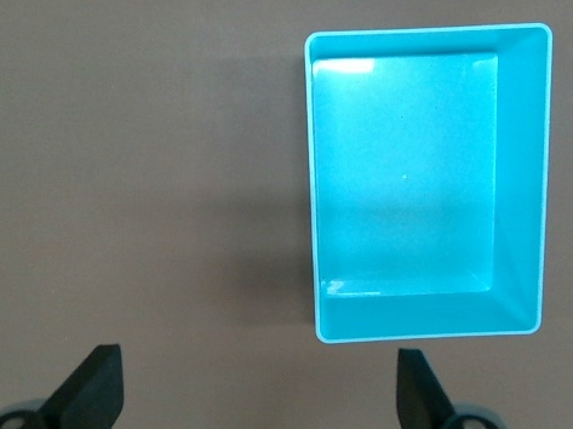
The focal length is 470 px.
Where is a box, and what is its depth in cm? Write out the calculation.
Position in the image: (522, 176)
Edges: (427, 29), (439, 337)
Span in pixels = √((439 − 427)² + (337 − 29)²) = 308 px
Physical span ≈ 31.8 cm
Depth = focal length × physical span / span in pixels = 470 × 31.8 / 308 = 48.5 cm
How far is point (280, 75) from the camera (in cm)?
55.4
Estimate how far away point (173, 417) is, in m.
0.617
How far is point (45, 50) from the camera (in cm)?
54.9
